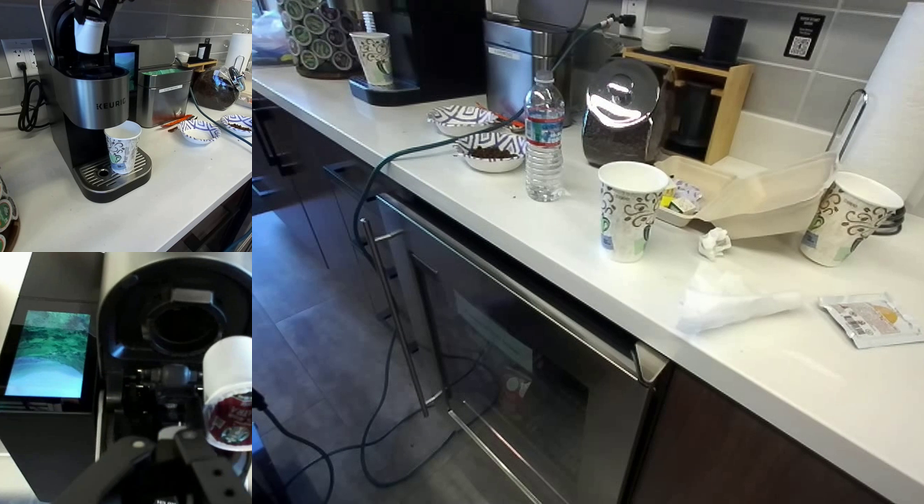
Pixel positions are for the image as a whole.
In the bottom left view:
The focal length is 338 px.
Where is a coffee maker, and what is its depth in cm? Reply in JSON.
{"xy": [182, 321], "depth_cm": 23.9}
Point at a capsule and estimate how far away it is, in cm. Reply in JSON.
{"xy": [242, 391], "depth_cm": 15.7}
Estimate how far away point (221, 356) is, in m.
0.174
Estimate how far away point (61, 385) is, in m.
0.270
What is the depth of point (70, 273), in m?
0.346
